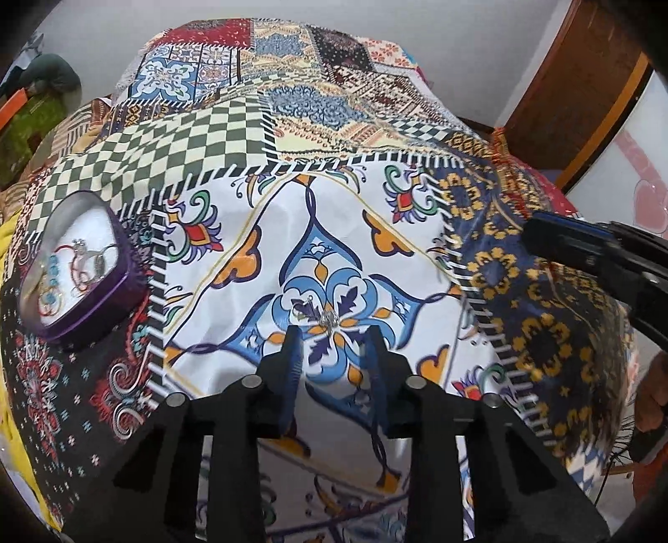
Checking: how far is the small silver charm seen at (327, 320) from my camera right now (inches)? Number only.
5.3
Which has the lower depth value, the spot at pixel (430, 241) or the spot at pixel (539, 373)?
spot at pixel (539, 373)
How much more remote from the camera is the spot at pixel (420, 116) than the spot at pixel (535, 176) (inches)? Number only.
8.0
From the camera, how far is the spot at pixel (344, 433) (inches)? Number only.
4.1
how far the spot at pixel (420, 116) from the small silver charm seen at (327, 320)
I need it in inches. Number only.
17.5
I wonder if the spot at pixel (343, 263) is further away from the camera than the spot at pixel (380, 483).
Yes.
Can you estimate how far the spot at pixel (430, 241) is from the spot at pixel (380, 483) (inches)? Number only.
6.0
